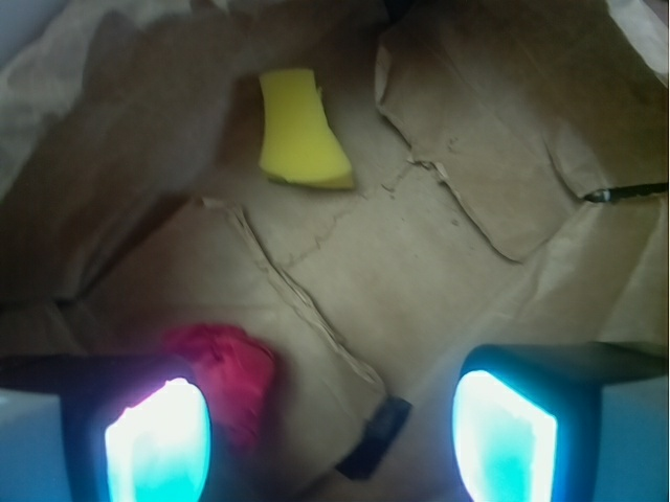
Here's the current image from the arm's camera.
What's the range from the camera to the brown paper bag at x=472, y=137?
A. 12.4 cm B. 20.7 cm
B
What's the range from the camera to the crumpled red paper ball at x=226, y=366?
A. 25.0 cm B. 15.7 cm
B
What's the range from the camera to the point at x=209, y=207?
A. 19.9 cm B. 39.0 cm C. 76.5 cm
A
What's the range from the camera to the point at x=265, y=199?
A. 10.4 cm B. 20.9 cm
B
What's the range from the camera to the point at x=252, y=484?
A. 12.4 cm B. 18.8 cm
B
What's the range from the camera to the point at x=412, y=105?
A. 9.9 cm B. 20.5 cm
B
